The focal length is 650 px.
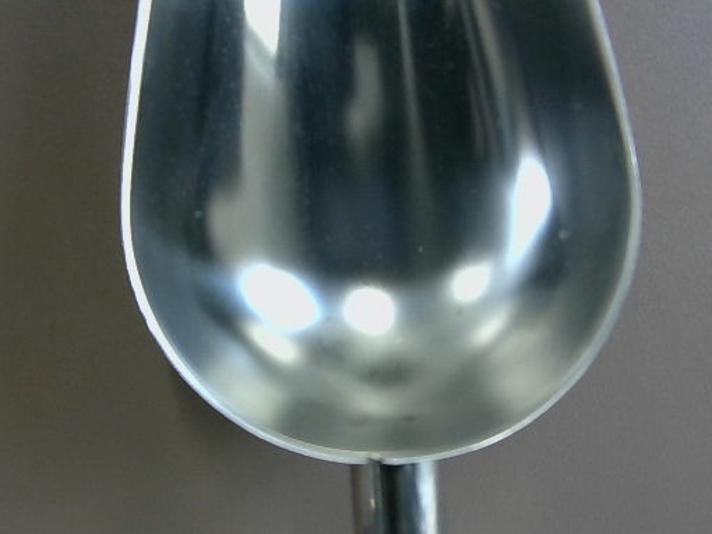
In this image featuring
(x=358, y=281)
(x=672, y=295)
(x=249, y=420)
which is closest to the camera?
(x=249, y=420)

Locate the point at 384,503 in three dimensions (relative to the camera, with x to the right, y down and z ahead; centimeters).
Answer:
(0.6, 5.3, 14.4)

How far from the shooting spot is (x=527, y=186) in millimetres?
142

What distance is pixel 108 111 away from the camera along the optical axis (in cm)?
16.0

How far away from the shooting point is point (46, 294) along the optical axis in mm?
166

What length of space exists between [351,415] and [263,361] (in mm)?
21

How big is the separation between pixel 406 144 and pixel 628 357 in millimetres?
87

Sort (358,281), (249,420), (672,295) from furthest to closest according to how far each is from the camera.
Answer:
1. (672,295)
2. (358,281)
3. (249,420)

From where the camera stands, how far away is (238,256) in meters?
0.137

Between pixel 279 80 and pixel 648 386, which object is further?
pixel 648 386

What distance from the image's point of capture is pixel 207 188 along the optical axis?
0.440 feet

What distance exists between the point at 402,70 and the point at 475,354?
0.064 m

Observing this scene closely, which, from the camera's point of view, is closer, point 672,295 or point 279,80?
point 279,80

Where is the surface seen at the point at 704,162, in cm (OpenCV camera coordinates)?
(9.0, -2.7, 17.0)

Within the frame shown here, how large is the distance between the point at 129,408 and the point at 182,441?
1.7cm

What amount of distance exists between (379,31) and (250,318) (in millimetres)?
68

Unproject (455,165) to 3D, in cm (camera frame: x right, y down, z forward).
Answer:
(2.2, -2.2, 14.4)

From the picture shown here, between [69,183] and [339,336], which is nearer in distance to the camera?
[339,336]

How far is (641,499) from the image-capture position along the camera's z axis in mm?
185

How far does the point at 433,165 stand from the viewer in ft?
0.472

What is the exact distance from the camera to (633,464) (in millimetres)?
183

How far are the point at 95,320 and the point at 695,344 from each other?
0.161m

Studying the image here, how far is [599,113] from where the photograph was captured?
0.136 metres
